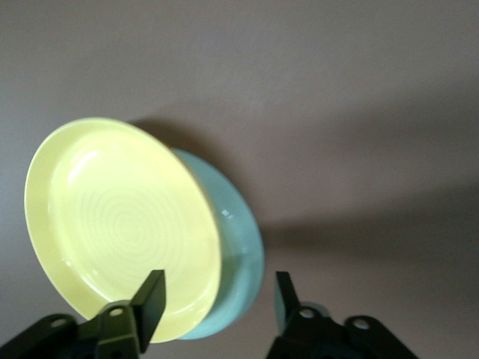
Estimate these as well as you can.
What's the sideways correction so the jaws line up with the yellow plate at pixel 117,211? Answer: Measured sideways from the fingers, the position of the yellow plate at pixel 117,211 is 9.4 centimetres to the left.
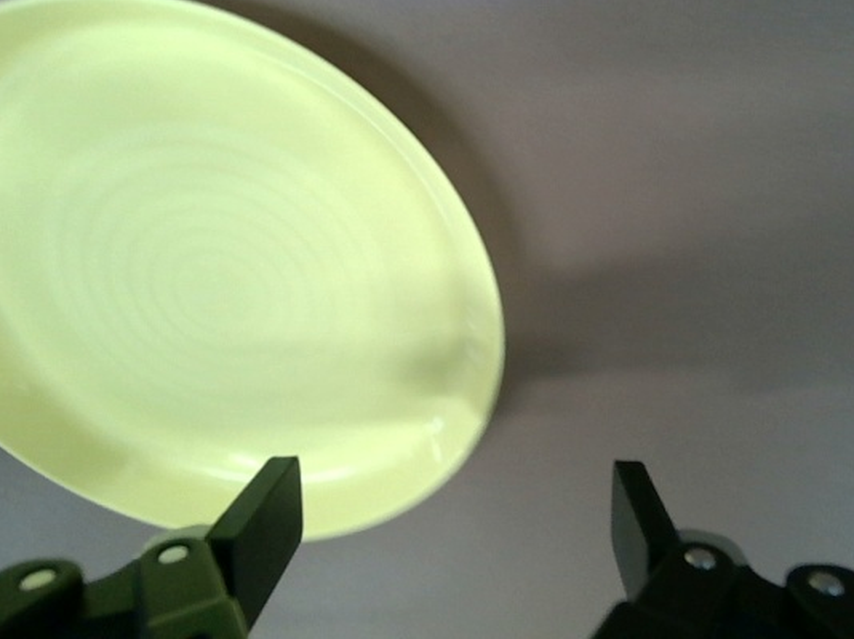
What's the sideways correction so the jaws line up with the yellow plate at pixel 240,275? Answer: Measured sideways from the fingers, the position of the yellow plate at pixel 240,275 is 6.8 centimetres to the left.
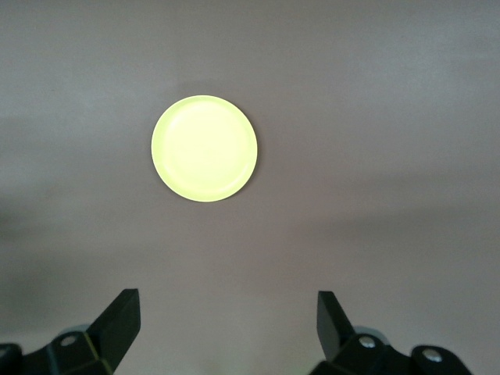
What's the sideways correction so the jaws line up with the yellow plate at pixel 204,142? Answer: Measured sideways from the fingers, the position of the yellow plate at pixel 204,142 is 6.9 centimetres to the left.
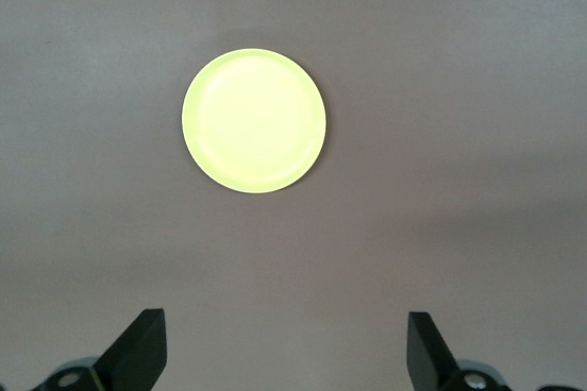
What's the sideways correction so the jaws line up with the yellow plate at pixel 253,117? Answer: Measured sideways from the fingers, the position of the yellow plate at pixel 253,117 is 7.0 centimetres to the left.
